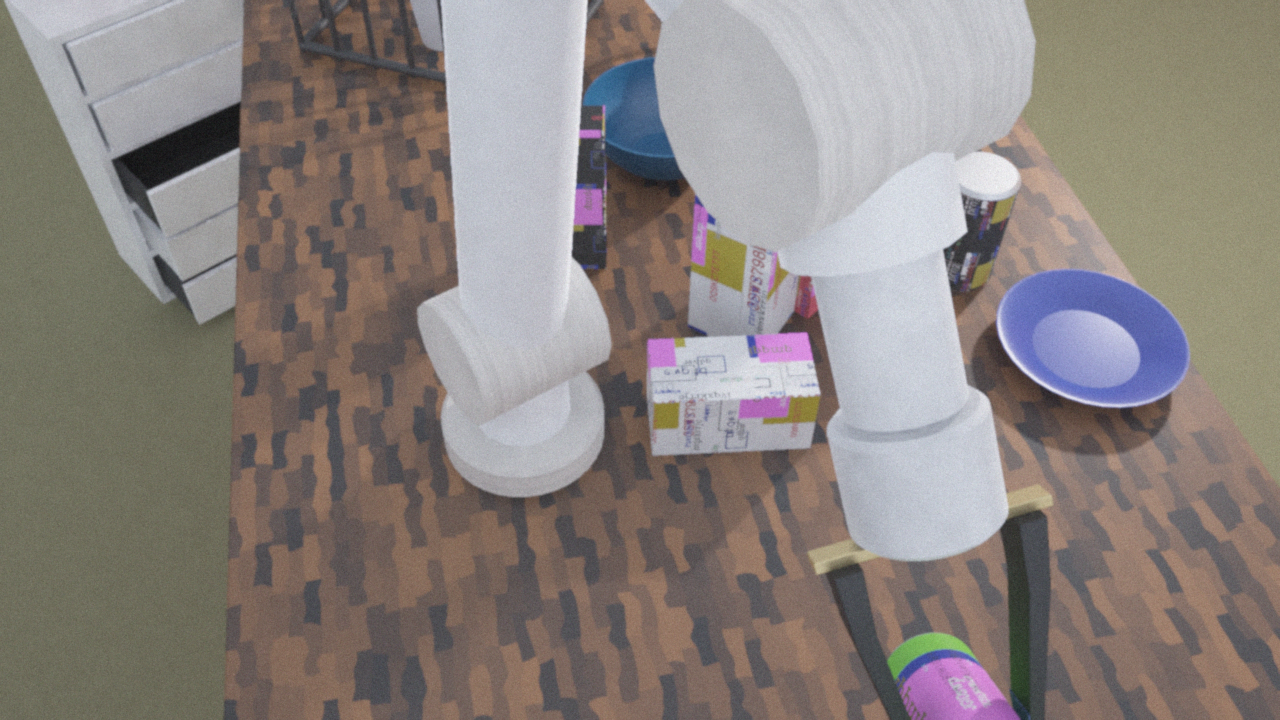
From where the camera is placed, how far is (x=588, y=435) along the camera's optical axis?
0.944 metres

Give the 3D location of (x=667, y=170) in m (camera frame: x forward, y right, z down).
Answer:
(1.152, 0.027, -0.189)

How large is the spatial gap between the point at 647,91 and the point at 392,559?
1.981 feet

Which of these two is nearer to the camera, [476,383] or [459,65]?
[459,65]

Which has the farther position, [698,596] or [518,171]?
[698,596]

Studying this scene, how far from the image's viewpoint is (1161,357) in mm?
1036

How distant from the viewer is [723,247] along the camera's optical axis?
975 millimetres

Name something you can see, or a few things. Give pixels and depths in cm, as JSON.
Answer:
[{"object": "can", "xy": [983, 218], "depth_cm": 103.0}]

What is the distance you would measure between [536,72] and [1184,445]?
2.199ft

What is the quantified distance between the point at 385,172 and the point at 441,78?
159mm

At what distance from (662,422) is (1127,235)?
177.3cm

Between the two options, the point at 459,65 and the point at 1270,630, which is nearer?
the point at 459,65

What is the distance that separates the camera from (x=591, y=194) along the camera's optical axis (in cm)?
105.0

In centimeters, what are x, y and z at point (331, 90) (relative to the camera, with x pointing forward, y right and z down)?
(130.9, -34.9, -30.5)

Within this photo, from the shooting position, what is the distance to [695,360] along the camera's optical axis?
95.0 cm

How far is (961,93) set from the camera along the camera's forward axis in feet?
1.439

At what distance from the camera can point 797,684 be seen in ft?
2.755

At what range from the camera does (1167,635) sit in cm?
86.8
